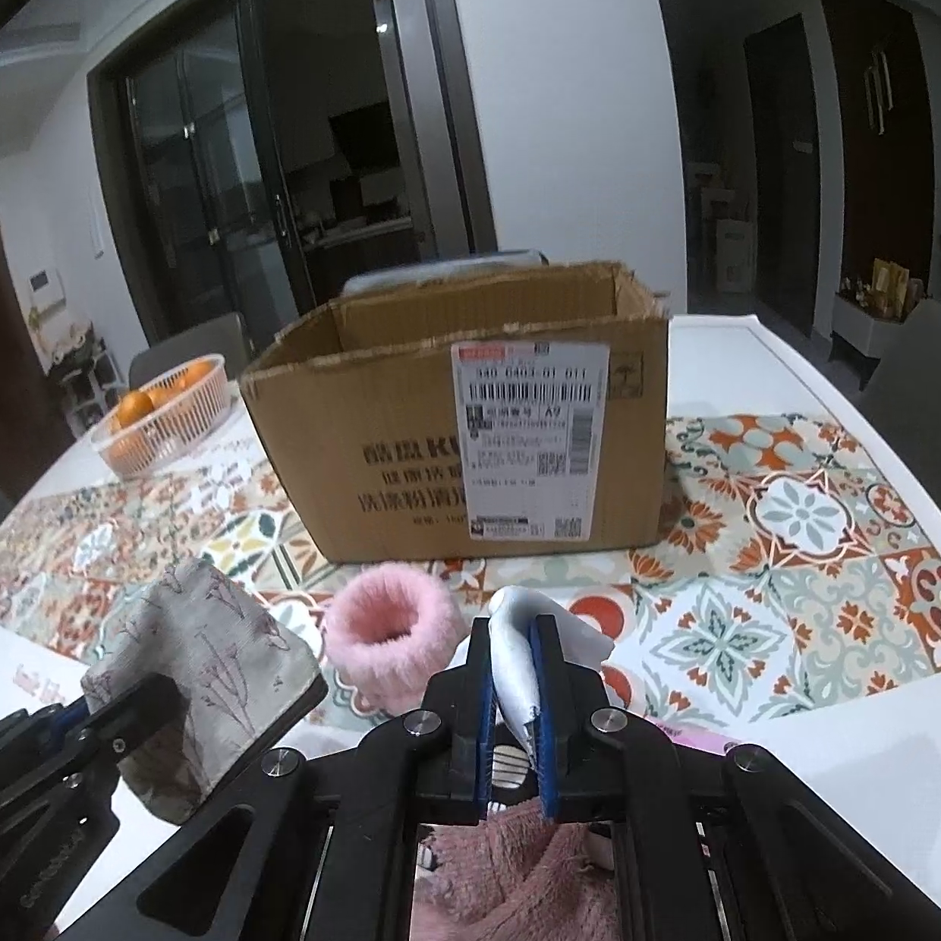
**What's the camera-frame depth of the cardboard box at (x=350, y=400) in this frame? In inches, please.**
8.9 in

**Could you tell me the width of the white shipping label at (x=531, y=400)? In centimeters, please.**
7.2 cm

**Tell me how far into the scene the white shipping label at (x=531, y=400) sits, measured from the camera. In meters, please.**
0.222 m

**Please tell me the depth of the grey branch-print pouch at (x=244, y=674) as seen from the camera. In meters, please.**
0.147 m

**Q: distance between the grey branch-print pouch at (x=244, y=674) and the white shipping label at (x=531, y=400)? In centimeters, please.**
17.5 cm

